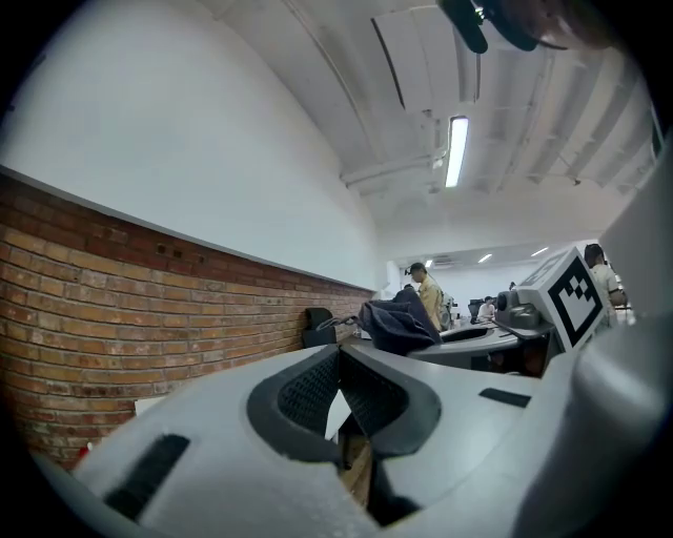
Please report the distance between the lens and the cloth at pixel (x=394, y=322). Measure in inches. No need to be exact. Roughly 5 in from the viewpoint.
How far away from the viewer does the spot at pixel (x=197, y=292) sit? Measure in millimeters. 591 mm, roughly.
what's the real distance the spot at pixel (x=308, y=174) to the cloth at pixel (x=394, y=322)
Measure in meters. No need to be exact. About 1.45 m, straight-line.
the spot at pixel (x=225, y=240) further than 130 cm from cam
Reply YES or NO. NO
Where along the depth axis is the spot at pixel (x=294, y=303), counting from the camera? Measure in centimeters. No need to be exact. Roughly 120 cm.
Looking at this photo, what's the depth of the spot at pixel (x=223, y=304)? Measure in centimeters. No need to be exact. Close to 70 cm.
